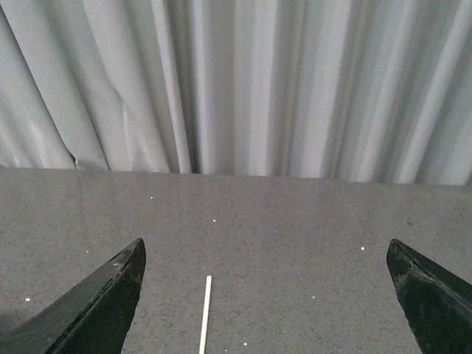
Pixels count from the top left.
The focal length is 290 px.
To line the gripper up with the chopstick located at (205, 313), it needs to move 5.0 cm to the left.
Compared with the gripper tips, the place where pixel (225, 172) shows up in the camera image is higher.
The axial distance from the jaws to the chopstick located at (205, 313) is 17.4 cm.
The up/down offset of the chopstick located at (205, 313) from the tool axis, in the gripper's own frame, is 28.1 cm down.
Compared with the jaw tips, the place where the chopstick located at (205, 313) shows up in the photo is lower.
